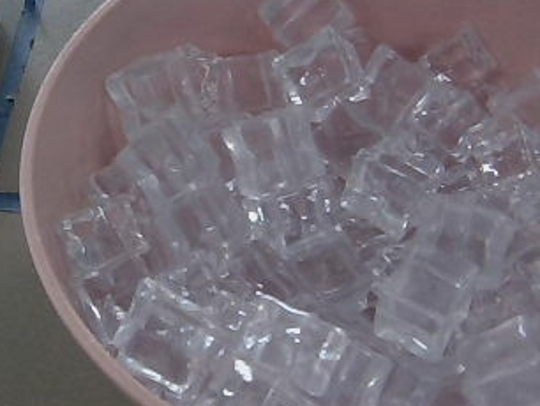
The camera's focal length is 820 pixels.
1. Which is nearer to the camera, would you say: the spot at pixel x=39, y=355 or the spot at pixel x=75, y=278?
The spot at pixel x=75, y=278.
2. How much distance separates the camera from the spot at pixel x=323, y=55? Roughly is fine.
284 millimetres.
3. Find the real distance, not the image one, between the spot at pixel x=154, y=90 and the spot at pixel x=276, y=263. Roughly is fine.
70 millimetres.
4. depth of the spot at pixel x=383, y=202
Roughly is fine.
259 millimetres.
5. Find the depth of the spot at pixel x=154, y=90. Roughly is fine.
267 millimetres.
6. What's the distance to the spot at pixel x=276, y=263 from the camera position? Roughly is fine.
251 millimetres.
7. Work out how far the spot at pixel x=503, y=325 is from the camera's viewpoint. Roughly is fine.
232 millimetres.
